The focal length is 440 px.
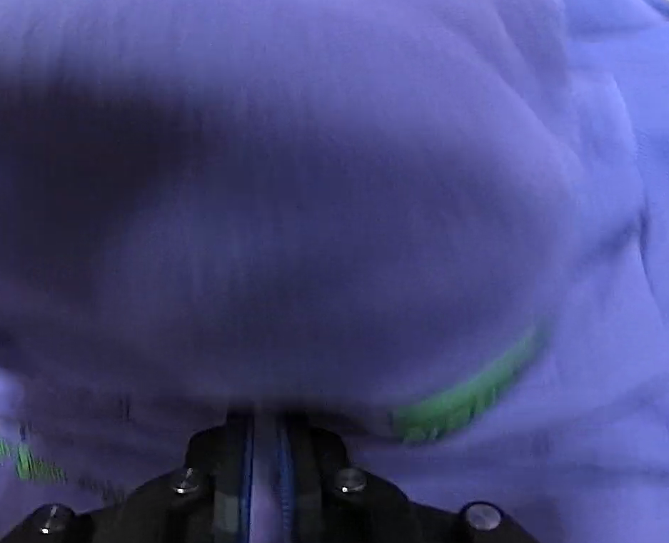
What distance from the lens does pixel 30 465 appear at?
0.16m

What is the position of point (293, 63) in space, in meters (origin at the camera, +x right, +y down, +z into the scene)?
(-0.004, -0.025, 0.049)

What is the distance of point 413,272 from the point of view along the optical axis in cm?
6.8

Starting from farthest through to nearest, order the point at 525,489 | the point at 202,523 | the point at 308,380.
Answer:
the point at 525,489 → the point at 308,380 → the point at 202,523

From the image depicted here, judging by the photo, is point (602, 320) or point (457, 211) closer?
point (457, 211)

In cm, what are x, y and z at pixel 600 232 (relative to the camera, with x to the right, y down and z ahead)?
(9.3, -1.3, 13.2)

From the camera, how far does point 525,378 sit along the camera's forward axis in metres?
0.12

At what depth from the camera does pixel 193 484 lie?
0.218 ft

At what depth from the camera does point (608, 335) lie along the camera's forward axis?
0.12 meters

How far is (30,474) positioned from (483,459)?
19.8 cm

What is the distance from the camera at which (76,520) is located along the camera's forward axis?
0.176ft

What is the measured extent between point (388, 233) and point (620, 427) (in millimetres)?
112

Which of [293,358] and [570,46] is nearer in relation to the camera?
[293,358]

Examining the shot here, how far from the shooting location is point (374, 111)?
2.11 inches

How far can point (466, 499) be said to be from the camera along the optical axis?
11.8 centimetres

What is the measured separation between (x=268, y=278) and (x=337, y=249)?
0.01 m

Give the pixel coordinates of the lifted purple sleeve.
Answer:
[155, 160]

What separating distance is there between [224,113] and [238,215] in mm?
15
